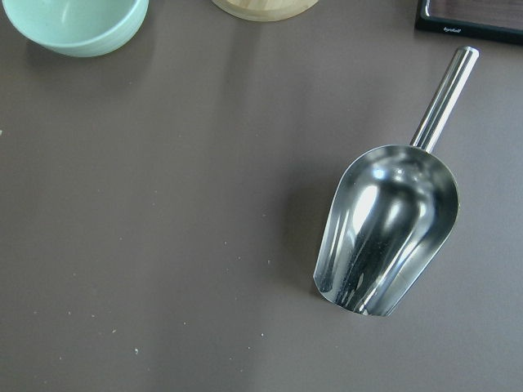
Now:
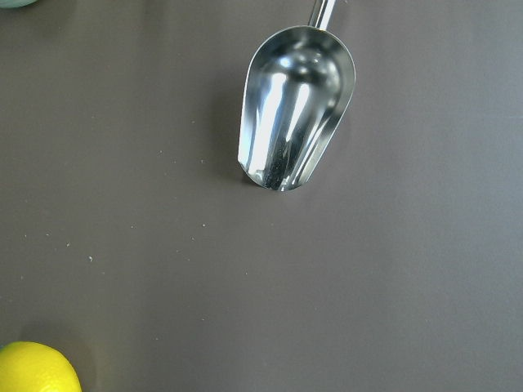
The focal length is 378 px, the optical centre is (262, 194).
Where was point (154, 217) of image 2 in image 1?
[210, 316]
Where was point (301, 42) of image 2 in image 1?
[400, 156]
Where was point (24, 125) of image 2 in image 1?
[82, 187]
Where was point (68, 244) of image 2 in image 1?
[114, 330]
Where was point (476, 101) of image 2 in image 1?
out of view
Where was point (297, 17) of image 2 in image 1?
[393, 112]
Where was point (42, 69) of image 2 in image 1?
[107, 127]
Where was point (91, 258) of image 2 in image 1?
[136, 350]
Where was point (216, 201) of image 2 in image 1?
[279, 309]
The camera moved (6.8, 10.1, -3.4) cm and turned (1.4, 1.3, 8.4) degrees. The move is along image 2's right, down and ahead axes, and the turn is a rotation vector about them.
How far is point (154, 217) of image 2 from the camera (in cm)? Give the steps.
Match in image 1: (210, 316)
Lens distortion: small
With the camera's turn undone = (210, 316) rotated by (-1.4, -1.3, -8.4) degrees = (220, 334)
Parallax in y = 334 - 217 = 117 px
Pixels from centre = 334 - 194 = 140 px
Depth = (focal length · move down - pixels from centre · move ahead) / parallax = (378 · 10.1 - 140 · (-3.4)) / 117 = (3817.8 - (-476)) / 117 = 4293.8 / 117 = 36.7 cm
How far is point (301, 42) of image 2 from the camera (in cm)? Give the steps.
Match in image 1: (400, 156)
Lens distortion: small
With the camera's turn undone = (400, 156) rotated by (-1.4, -1.3, -8.4) degrees = (384, 147)
Parallax in y = 147 - 42 = 105 px
Pixels from centre = 147 - 194 = -47 px
Depth = (focal length · move down - pixels from centre · move ahead) / parallax = (378 · 10.1 - (-47) · (-3.4)) / 105 = (3817.8 - 159.8) / 105 = 3658 / 105 = 34.8 cm
